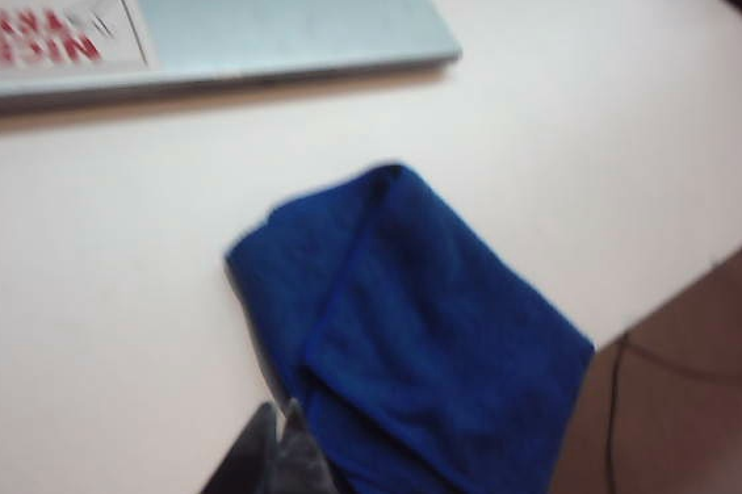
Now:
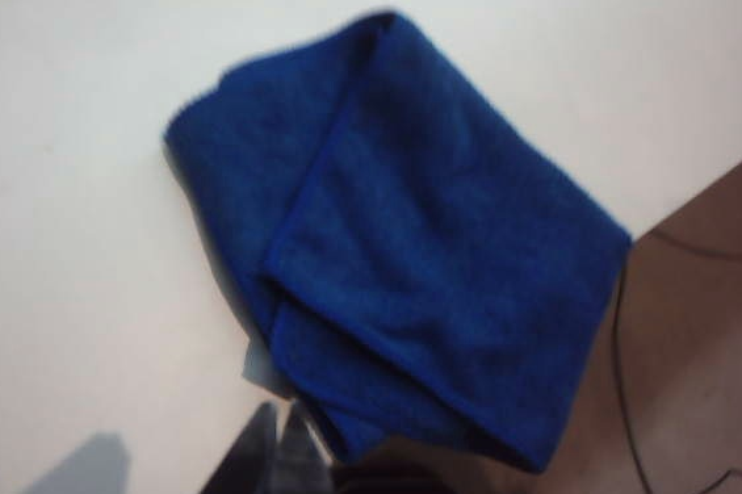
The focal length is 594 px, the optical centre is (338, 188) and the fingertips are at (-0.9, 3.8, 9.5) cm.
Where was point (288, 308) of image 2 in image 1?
[319, 394]
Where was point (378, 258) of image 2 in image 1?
[388, 355]
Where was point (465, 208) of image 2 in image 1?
[457, 317]
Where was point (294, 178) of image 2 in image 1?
[324, 290]
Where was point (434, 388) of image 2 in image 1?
[434, 464]
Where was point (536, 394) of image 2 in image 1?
[518, 475]
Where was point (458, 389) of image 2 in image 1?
[454, 466]
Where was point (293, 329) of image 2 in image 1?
[323, 411]
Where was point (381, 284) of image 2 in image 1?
[391, 377]
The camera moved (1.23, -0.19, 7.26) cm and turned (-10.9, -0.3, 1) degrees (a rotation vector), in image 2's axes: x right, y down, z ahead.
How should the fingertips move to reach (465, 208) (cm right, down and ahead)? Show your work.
Same point in image 1: (457, 317)
Lens distortion: small
With the camera's turn undone = (457, 317) rotated by (10.9, 0.3, -1) degrees = (459, 200)
Parallax in y = 200 − 208 = -8 px, too small to triangulate
Depth by eye ≈ 25.6 cm
Right of the camera = (x − centre x) × depth / focal length = (465 − 338) × 25.6 / 594 = 5.5 cm
Down from the camera = (y − centre y) × depth / focal length = (208 − 188) × 25.6 / 594 = 0.9 cm
Offset = (right, down, depth) − fingertips = (5.5, 0.9, 25.6) − (-0.9, 3.8, 9.5) = (6.4, -2.9, 16.1) cm
Between the fingers? no
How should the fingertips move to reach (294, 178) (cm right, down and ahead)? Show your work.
Same point in image 1: (324, 290)
Lens distortion: small
With the camera's turn undone = (324, 290) rotated by (10.9, 0.3, -1) degrees = (328, 176)
Parallax in x = 328 − 294 = 34 px
Pixels from centre = 328 − 338 = -10 px
Depth = (focal length × move right − pixels from centre × move ahead) / parallax = (594 × 1.23 − (-10) × 7.26) / 34 = (730.62 − (-72.6)) / 34 = 803.22 / 34 = 23.6 cm
Right of the camera = (x − centre x) × depth / focal length = (294 − 338) × 23.6 / 594 = -1.7 cm
Down from the camera = (y − centre y) × depth / focal length = (178 − 188) × 23.6 / 594 = -0.4 cm
Offset = (right, down, depth) − fingertips = (-1.7, -0.4, 23.6) − (-0.9, 3.8, 9.5) = (-0.8, -4.2, 14.1) cm
Between the fingers? no
